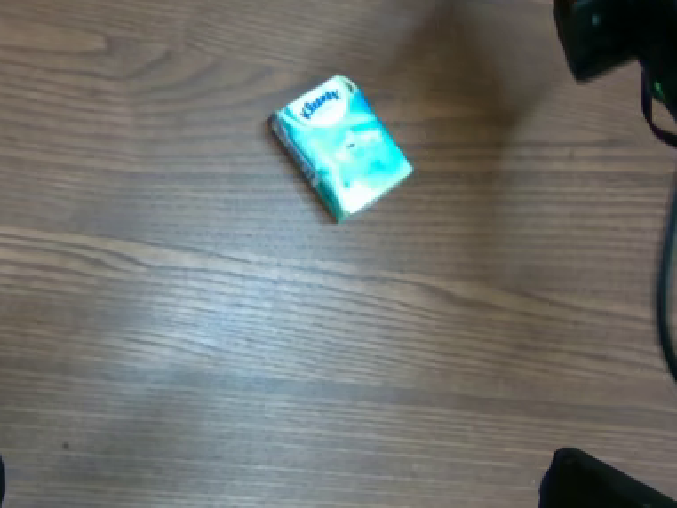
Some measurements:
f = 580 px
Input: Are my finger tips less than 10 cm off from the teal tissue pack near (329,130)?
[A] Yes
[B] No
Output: B
